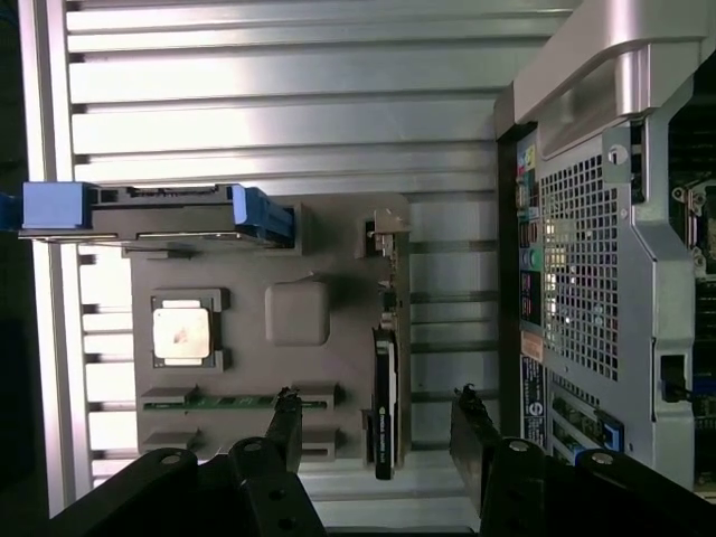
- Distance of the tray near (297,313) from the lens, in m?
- It's roughly 0.203 metres from the lens.
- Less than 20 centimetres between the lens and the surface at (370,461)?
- no
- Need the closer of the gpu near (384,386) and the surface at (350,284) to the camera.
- The gpu near (384,386) is closest.
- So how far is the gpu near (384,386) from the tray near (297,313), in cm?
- Looks like 9.4 centimetres.
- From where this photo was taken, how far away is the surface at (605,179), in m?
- Approximately 0.192 metres.
